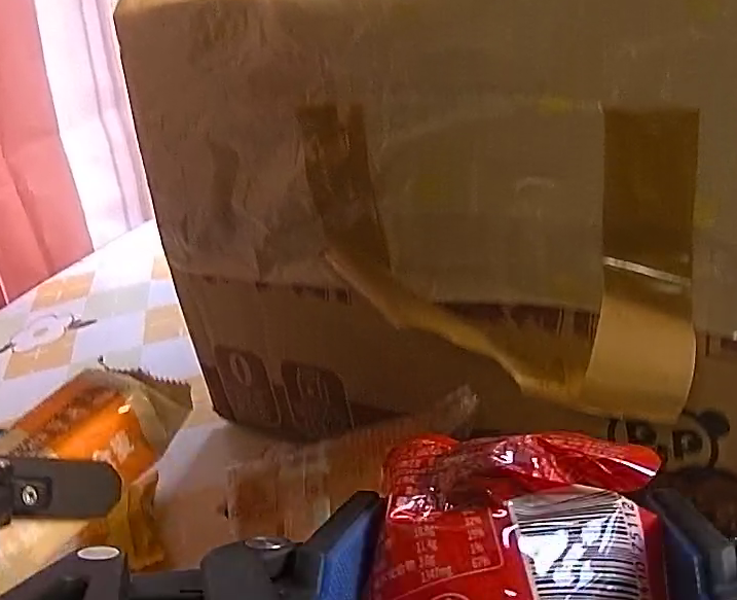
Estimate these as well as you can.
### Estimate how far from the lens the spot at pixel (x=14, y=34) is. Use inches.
24.2

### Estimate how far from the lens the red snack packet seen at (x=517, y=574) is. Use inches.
4.2

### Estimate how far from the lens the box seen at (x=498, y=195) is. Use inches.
9.4

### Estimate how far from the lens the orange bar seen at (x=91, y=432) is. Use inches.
9.3

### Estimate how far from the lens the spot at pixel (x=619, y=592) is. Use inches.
4.1

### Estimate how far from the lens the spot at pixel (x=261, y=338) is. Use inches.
13.5

